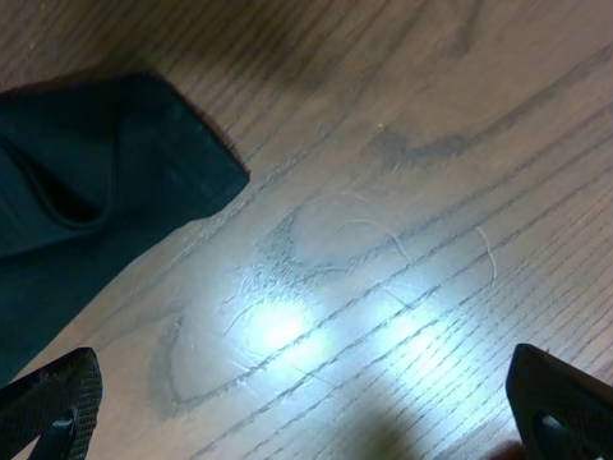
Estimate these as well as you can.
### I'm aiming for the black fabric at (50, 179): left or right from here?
left

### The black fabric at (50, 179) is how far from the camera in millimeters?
about 181 mm

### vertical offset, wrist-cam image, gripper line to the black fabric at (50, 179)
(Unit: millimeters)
up by 15 mm

